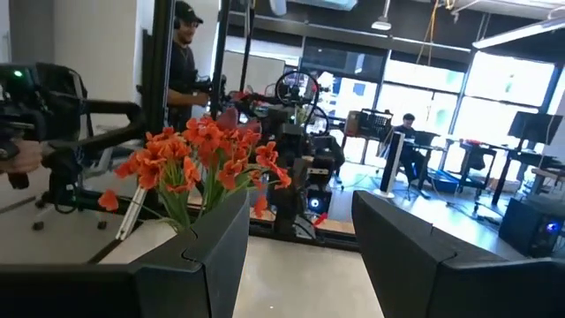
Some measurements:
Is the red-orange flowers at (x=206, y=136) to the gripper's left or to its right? The answer is left.
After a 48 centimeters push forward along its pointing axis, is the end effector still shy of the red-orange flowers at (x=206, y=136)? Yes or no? No.
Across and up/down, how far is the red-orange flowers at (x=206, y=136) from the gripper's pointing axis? Move 11.4 centimeters left and 5.7 centimeters down.
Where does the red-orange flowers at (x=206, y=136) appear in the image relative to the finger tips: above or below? The red-orange flowers at (x=206, y=136) appears above the finger tips in the image.
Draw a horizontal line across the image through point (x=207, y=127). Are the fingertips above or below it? The fingertips appear below point (x=207, y=127) in the image.
